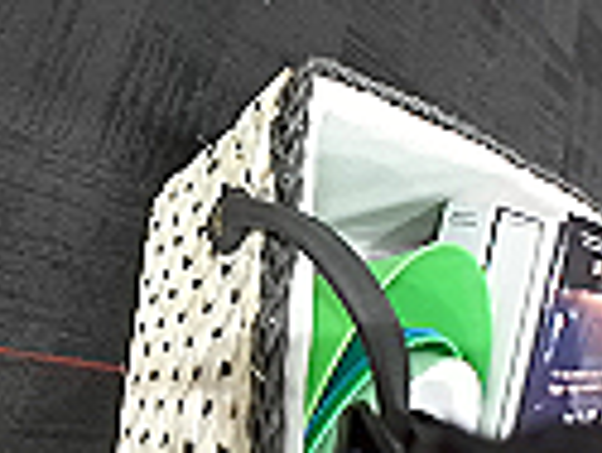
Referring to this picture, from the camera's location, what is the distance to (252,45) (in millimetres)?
541

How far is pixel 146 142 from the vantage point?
46.1cm

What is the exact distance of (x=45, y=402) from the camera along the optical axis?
0.391 meters

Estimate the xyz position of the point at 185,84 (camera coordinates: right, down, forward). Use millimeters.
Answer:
(-130, -160, 489)

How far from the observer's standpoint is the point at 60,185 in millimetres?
411

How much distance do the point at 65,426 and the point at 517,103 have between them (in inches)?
36.32

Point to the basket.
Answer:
(190, 310)

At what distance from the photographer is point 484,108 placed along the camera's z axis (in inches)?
31.97

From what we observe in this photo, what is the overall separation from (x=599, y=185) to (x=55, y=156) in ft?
3.783

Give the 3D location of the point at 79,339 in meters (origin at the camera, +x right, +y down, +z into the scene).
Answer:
(-0.213, 0.109, 0.410)

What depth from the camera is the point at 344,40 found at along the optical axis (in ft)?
2.059

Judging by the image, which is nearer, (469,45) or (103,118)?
(103,118)

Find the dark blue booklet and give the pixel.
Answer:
(594, 320)

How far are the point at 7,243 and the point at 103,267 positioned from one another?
0.084 m

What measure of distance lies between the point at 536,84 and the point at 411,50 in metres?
0.382

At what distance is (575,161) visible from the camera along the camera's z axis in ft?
3.262

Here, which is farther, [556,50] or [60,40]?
[556,50]

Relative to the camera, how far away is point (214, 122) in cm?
50.6

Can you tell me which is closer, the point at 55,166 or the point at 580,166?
the point at 55,166
